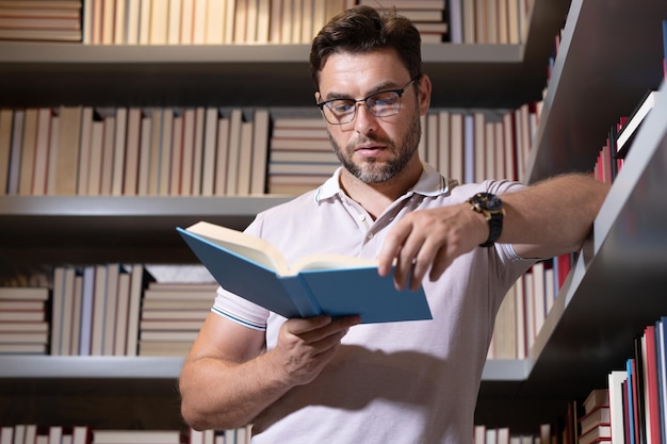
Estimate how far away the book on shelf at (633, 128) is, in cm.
205.9
